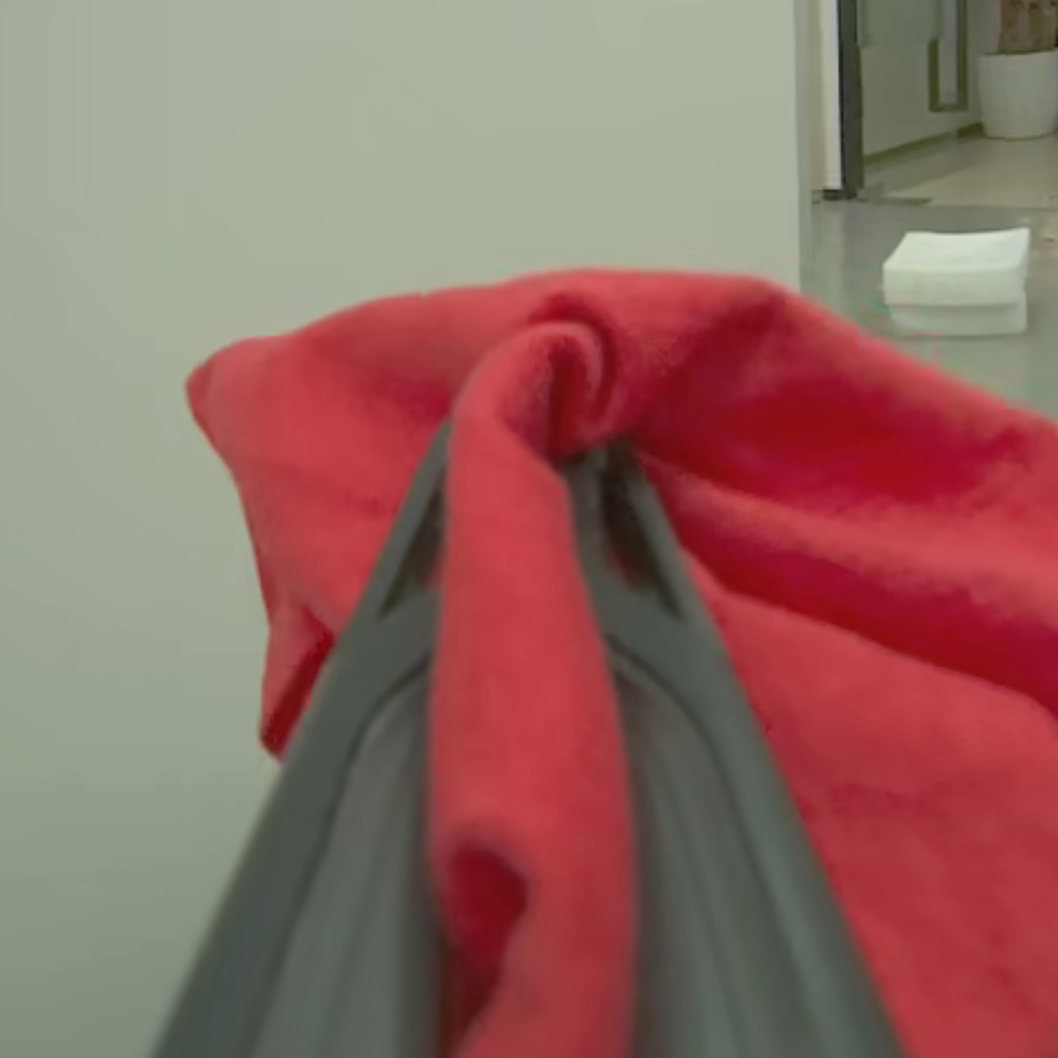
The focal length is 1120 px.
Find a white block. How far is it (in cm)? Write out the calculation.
Pixel: (956, 275)
Edges: (883, 282), (1024, 282)
Span in the image = 1024 - 883 = 141 px
Physical span ≈ 30.9 cm
Depth = focal length · physical span / span in the image = 1120 · 30.9 / 141 = 245.4 cm
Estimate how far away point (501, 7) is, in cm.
74.8
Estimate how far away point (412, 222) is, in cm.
71.3
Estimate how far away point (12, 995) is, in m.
0.583
